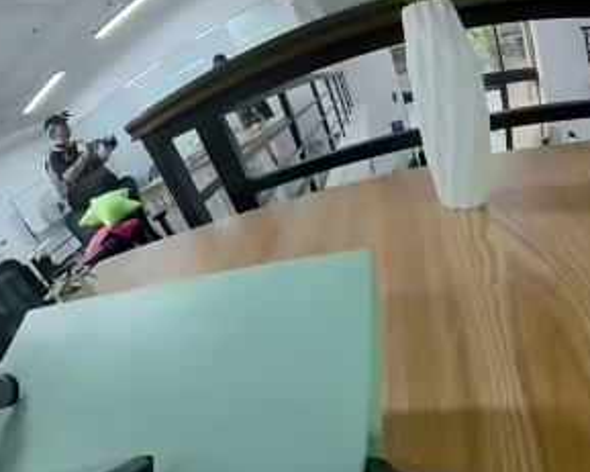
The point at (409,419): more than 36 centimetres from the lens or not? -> No
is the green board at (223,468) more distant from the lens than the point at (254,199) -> No
